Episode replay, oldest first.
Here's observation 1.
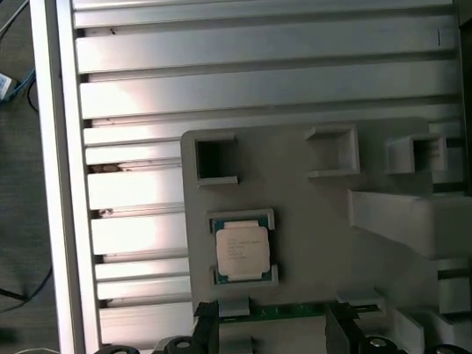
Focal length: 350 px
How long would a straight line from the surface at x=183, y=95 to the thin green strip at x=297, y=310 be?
~20.9 cm
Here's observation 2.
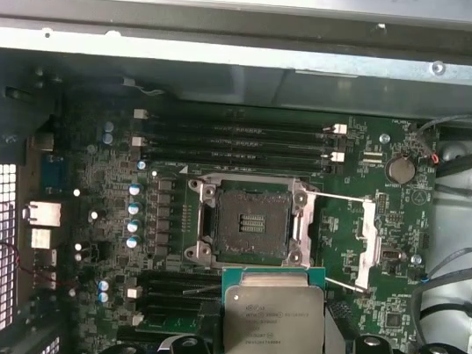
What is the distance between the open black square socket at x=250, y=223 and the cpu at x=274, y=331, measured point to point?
~13.4 cm
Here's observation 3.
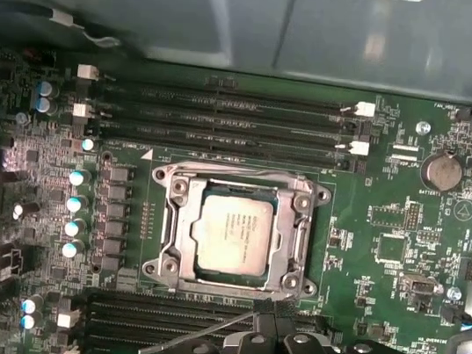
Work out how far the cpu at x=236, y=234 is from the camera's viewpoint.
~19.8 cm
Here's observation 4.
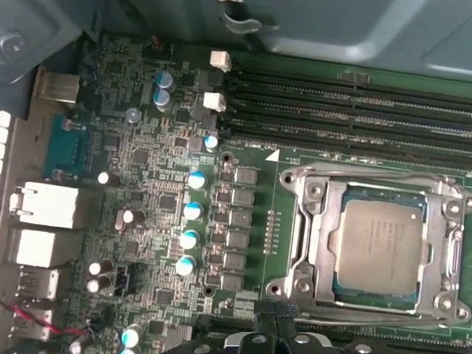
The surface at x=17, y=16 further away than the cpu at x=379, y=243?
nope
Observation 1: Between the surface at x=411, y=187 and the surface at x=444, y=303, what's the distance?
~11.1 cm
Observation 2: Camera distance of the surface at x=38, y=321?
~26.7 cm
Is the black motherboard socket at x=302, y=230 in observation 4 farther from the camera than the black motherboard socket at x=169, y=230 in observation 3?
nope
